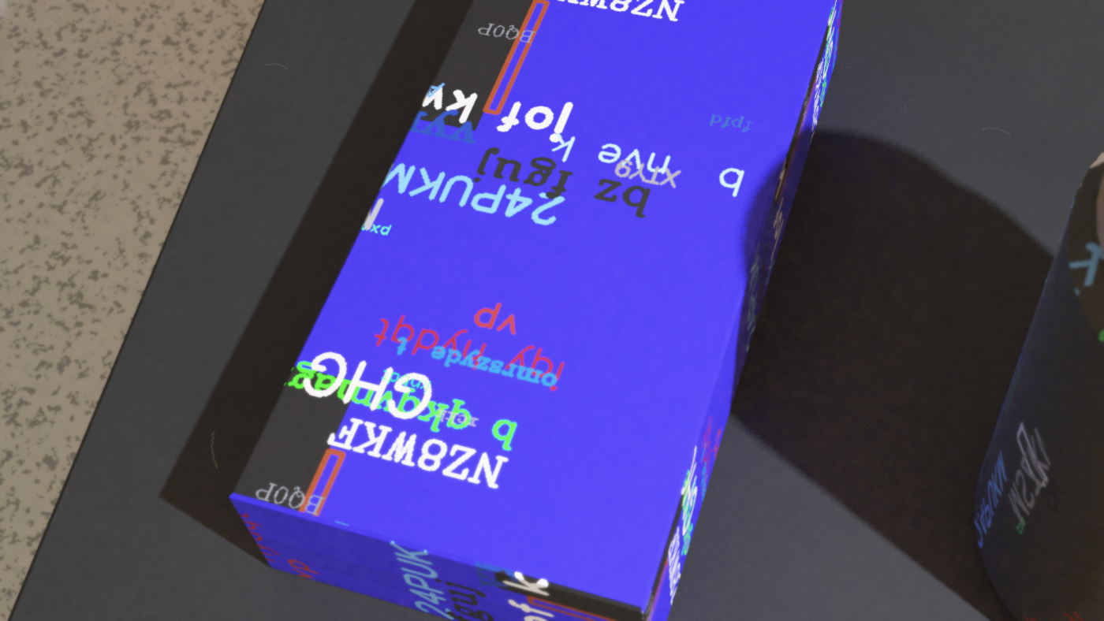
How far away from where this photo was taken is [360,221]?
37.9 centimetres

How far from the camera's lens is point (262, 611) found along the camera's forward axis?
0.321 m

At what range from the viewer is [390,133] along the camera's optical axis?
0.394 metres

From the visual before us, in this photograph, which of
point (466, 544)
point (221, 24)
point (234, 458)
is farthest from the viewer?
point (221, 24)

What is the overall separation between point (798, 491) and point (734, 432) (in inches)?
0.80

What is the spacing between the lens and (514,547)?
0.284m

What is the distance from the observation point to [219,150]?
15.60 inches

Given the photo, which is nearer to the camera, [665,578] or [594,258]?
[665,578]

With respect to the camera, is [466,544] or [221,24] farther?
[221,24]

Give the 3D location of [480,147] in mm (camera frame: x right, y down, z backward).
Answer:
(-17, -38, -341)

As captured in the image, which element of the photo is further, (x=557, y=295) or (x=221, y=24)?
(x=221, y=24)

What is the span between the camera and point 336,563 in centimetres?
30.9

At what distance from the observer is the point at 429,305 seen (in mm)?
317

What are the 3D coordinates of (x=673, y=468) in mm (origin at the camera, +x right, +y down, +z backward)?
(24, 31, -290)

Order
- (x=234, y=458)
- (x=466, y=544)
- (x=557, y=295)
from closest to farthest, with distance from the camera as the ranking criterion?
(x=466, y=544) < (x=557, y=295) < (x=234, y=458)

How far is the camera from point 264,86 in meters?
0.408

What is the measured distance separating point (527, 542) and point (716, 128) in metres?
0.111

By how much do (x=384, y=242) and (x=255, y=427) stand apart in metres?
0.057

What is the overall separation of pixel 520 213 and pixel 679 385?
5.7 cm

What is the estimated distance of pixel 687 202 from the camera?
0.327 meters

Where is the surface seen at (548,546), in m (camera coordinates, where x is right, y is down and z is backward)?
(-0.001, 0.046, -0.283)

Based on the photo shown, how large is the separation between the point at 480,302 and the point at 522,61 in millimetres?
70

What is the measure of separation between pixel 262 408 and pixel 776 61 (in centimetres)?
14.8
